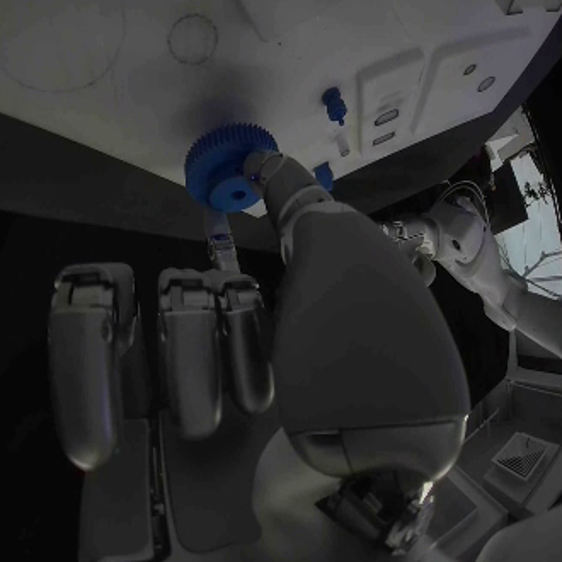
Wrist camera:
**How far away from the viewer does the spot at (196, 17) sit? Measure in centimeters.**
7cm.

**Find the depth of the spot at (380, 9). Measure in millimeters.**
79mm.

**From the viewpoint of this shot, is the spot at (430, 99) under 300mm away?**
Yes.

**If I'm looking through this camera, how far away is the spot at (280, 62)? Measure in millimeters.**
102mm.

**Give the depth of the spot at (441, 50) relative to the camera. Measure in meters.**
0.11m.

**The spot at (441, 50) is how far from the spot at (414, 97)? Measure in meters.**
0.05m.

